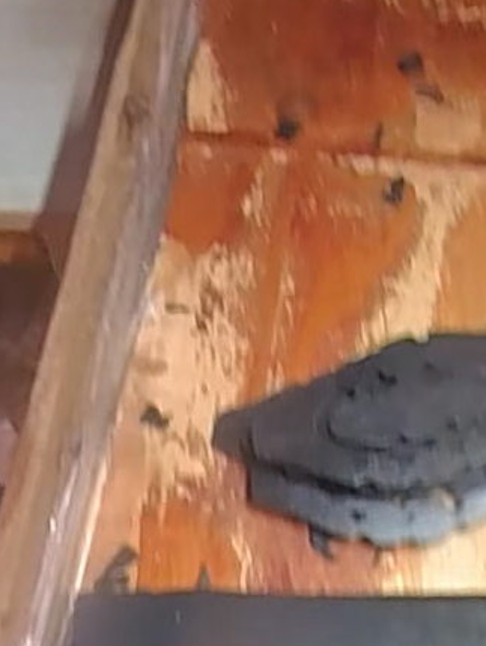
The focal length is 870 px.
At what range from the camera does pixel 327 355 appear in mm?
456

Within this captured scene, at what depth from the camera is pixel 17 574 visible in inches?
14.90

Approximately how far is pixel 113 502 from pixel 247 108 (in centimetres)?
27.7

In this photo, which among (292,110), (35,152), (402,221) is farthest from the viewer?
(35,152)

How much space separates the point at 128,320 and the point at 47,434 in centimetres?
8.1

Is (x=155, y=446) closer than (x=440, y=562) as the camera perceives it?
No

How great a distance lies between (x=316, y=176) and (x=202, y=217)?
76 millimetres

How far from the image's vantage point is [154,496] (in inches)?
16.54

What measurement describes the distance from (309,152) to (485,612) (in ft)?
0.975

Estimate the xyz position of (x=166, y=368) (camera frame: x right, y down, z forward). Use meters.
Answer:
(-0.039, 0.024, 0.462)

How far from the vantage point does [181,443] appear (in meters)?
0.436

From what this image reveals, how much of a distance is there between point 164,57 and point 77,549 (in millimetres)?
307

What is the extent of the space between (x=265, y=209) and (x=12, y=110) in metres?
0.430

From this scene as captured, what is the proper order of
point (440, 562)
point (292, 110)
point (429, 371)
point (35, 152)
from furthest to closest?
point (35, 152) → point (292, 110) → point (429, 371) → point (440, 562)

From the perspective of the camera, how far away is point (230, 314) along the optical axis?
47.7cm

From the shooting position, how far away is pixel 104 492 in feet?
1.378

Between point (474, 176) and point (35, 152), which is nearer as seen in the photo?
point (474, 176)

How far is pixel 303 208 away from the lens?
518 millimetres

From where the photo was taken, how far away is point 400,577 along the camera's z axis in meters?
0.386

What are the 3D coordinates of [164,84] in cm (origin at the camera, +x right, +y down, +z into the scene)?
(-4.6, -14.5, 54.8)

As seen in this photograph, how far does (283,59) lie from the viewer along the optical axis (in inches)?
23.39

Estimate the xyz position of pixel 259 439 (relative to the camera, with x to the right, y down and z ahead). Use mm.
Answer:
(8, 56, 415)

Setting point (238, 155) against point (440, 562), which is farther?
point (238, 155)
